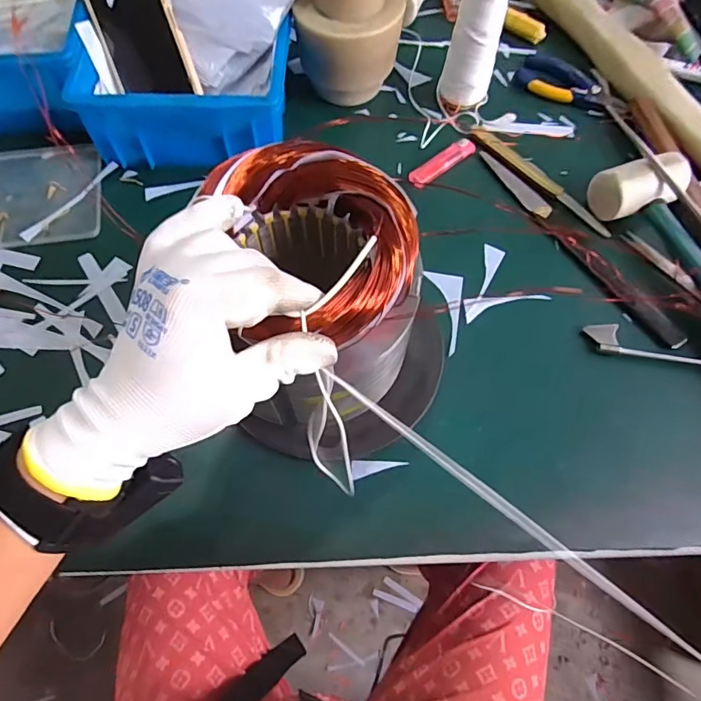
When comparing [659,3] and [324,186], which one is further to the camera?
[659,3]

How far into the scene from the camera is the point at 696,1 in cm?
64.7

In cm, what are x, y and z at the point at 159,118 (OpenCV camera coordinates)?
(-18.4, -22.1, 47.7)

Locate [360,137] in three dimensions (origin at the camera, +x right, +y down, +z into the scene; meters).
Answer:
(0.010, -0.235, 0.560)

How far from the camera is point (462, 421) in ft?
1.340

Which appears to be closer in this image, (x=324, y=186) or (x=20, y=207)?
(x=324, y=186)

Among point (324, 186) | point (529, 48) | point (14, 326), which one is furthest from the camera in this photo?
point (529, 48)

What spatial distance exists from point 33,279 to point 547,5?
68.2 centimetres

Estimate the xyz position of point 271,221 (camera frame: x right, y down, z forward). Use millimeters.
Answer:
(-53, -84, 326)

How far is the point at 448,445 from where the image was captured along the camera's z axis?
0.397 m

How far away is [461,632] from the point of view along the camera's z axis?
20.92 inches

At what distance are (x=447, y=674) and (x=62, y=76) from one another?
71.8 cm

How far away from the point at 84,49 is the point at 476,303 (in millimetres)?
447

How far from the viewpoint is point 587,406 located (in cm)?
42.0

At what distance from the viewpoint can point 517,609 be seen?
20.95 inches

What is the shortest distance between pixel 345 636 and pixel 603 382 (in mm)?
838

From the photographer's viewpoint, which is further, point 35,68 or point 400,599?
point 400,599

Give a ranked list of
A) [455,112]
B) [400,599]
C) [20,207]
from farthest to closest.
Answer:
[400,599], [455,112], [20,207]

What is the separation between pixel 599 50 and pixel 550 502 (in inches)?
21.05

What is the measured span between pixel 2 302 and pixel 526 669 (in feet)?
2.137

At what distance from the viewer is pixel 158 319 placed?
0.211m

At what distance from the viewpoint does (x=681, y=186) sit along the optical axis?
1.576 ft

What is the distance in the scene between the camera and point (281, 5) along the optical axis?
48.4 centimetres
